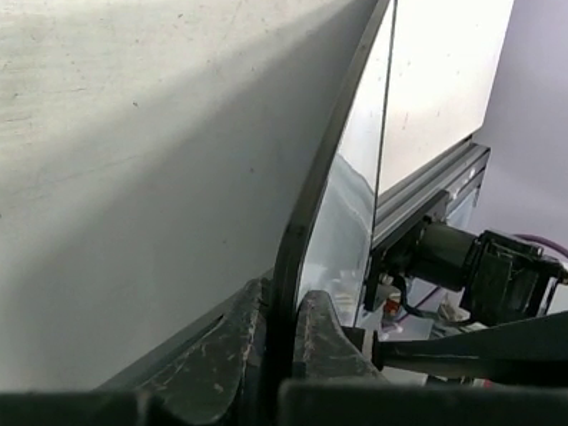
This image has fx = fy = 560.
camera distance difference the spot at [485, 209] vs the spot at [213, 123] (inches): 23.1
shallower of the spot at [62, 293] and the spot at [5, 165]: spot at [5, 165]
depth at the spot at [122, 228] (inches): 8.4
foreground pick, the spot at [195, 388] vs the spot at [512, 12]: spot at [195, 388]
